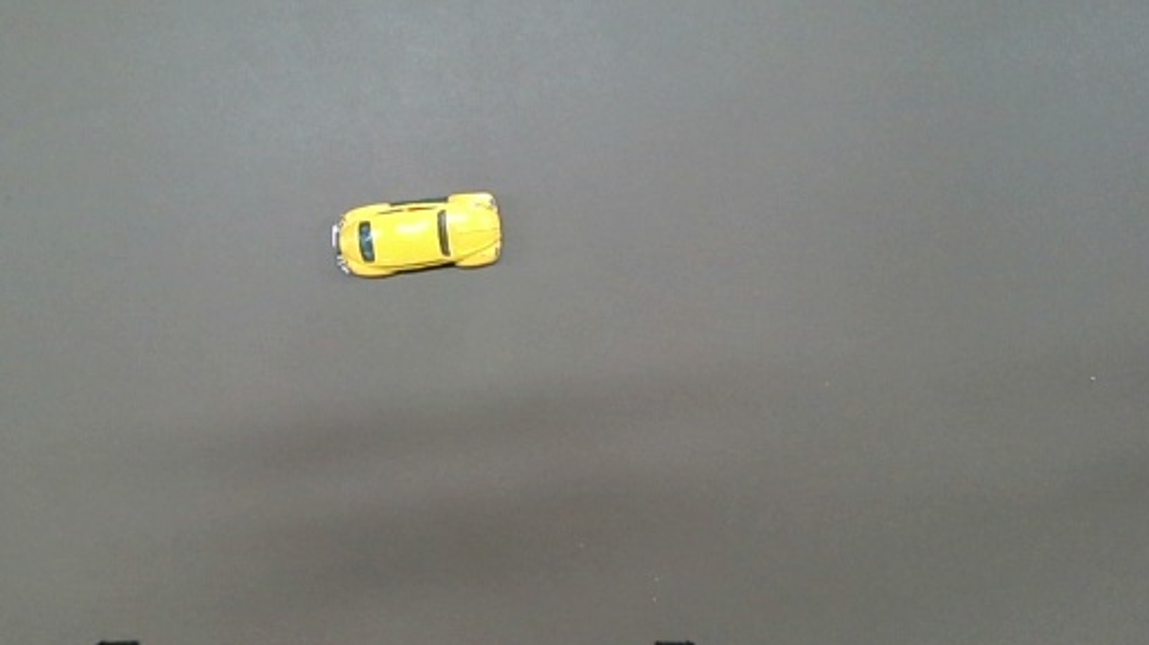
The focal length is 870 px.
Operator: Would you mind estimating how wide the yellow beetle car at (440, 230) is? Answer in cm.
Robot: My estimate is 4 cm.
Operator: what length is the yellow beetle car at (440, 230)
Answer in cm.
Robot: It's 11 cm long.
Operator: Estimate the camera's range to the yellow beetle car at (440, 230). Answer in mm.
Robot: Estimated at 556 mm.
